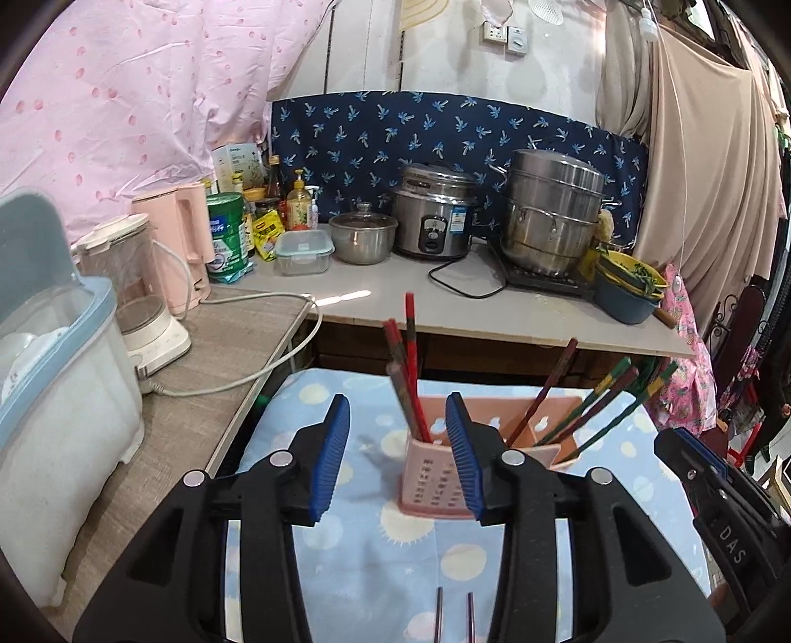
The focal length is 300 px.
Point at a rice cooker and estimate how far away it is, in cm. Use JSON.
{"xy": [432, 199], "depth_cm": 75.4}
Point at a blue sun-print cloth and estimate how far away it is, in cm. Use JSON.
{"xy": [374, 566], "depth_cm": 24.3}
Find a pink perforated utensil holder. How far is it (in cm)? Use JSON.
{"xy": [429, 492], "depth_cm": 27.3}
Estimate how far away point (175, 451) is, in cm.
26.2
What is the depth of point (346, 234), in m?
0.76
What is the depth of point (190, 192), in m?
0.40
